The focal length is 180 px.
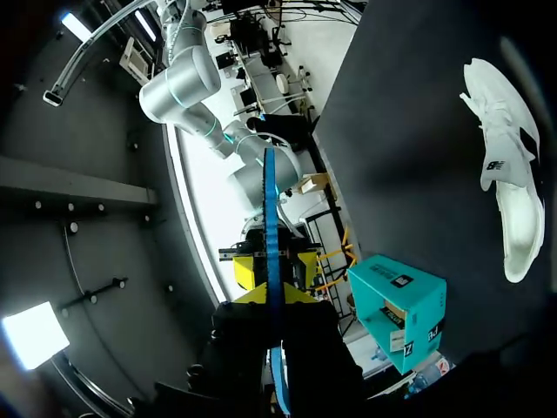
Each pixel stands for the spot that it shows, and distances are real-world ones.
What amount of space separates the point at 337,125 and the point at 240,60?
11.671ft

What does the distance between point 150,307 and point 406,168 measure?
10.407 ft

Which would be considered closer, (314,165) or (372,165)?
(372,165)

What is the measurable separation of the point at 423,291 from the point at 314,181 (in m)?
2.409

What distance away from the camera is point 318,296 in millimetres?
2812

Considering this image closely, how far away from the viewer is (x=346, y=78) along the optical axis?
1.429 ft

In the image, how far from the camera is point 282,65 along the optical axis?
2.810 m

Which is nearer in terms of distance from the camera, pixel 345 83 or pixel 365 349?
pixel 345 83

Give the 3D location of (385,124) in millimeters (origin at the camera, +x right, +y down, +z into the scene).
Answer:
(289, -237, 388)

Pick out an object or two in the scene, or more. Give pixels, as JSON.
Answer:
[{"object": "insole", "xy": [269, 218]}]

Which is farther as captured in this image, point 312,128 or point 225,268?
point 225,268

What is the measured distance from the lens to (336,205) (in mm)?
3205

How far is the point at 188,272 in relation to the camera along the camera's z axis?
2.894 metres

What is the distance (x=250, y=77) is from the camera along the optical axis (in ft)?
8.877

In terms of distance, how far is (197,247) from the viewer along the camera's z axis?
2.898 m

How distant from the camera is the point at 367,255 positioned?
0.796 metres

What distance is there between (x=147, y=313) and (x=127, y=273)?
2.155 ft

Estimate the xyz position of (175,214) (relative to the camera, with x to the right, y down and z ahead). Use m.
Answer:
(-1.791, 0.019, 2.897)
